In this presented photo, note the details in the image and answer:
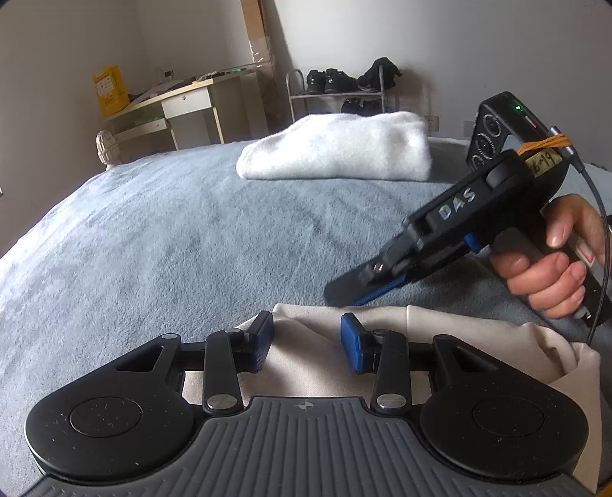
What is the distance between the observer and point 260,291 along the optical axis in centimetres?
24.8

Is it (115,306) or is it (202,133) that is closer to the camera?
(115,306)

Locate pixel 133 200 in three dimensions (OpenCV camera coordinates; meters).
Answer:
(-0.328, -0.096, 0.465)

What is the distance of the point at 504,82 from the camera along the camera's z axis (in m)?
1.02

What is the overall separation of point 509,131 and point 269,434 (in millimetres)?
219

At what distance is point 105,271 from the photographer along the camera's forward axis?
30.5cm

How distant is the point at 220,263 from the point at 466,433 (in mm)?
272

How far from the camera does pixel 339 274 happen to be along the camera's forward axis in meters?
0.25

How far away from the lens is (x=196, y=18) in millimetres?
1140

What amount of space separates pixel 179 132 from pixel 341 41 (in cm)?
92.0

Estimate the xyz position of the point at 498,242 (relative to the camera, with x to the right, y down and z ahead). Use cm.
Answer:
(13.1, -0.7, 16.5)

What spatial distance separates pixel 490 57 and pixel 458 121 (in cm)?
42.0

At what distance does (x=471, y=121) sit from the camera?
3.971 ft

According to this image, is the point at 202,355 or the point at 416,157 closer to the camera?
the point at 202,355

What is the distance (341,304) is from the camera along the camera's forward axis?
173 millimetres

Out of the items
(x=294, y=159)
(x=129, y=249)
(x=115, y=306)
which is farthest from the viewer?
(x=294, y=159)

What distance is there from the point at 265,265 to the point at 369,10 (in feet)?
4.71

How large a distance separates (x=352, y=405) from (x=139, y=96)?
172.9 cm

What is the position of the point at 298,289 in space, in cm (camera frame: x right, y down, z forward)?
(-0.7, 3.2, 24.4)

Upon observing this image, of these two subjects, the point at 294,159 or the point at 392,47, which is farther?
the point at 392,47

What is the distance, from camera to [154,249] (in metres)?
0.32

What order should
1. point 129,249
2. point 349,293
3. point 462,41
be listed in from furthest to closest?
point 462,41, point 129,249, point 349,293

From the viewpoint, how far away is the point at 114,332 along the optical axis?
22.4 cm
